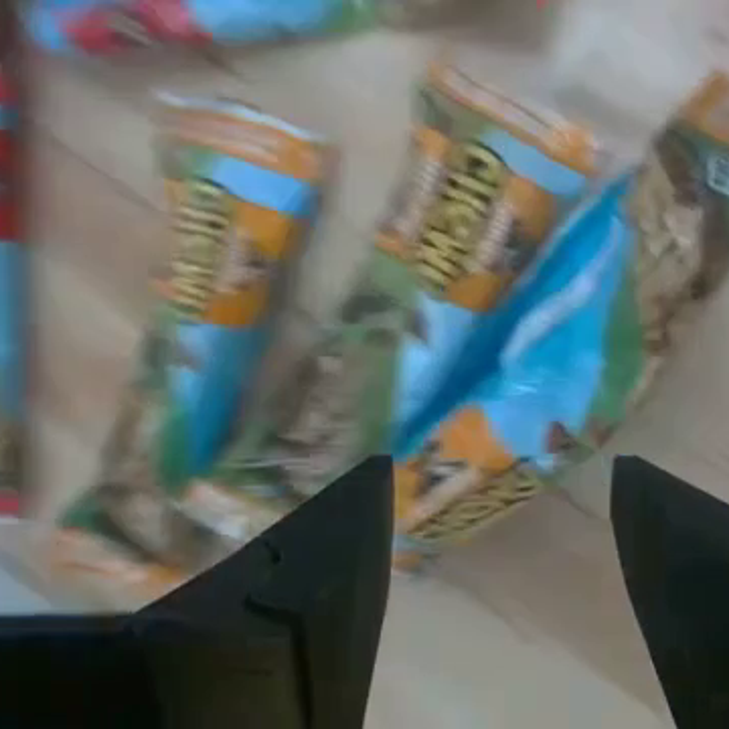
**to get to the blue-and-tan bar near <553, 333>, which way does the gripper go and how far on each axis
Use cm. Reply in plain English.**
Relative to the gripper's fingertips, the blue-and-tan bar near <553, 333> is positioned 1 cm right, 1 cm up and 4 cm forward.

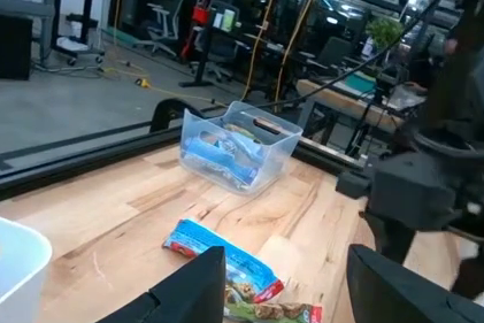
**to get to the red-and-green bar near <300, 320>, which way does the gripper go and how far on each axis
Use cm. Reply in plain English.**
Relative to the gripper's fingertips, the red-and-green bar near <300, 320> is positioned 3 cm right, 15 cm down and 16 cm forward.

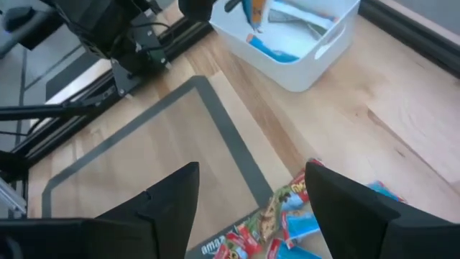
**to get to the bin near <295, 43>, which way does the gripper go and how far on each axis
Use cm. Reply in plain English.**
Relative to the gripper's fingertips, the bin is positioned 9 cm right, 6 cm up and 31 cm forward.

